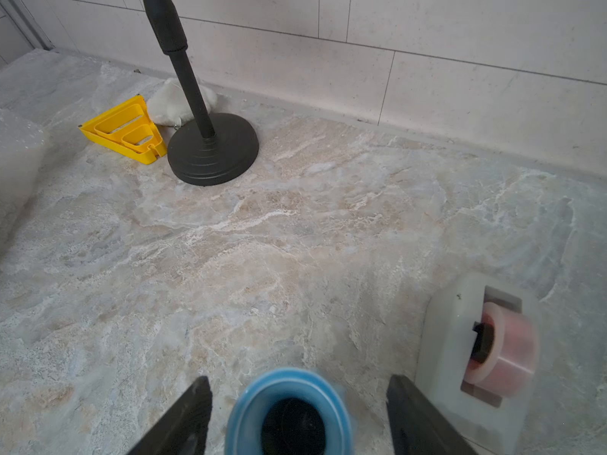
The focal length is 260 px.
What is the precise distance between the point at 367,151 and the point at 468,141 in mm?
131

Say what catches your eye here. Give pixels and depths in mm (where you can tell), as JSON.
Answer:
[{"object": "tape dispenser", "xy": [471, 342], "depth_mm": 164}, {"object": "blue vase", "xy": [240, 409]}]

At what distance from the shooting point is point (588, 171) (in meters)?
0.30

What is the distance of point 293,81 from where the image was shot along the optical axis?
15.86 inches

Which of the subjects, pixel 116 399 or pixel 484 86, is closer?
pixel 116 399

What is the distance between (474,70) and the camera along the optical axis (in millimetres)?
289

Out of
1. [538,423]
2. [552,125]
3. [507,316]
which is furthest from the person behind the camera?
[552,125]

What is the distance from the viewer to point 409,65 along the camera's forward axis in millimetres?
314

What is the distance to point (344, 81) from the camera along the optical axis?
1.211 ft

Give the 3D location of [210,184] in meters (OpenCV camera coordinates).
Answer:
(-0.114, -0.048, 0.311)

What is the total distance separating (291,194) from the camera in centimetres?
29.9

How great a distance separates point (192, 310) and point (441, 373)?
204mm

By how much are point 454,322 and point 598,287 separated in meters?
0.17

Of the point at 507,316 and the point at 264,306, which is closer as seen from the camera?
the point at 507,316

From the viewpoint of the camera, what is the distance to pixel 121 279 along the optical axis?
9.82 inches

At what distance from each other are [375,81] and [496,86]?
0.439 feet

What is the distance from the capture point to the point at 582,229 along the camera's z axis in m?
0.26

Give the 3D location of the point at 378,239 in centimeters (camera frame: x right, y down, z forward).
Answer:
(7.6, 1.2, 26.1)
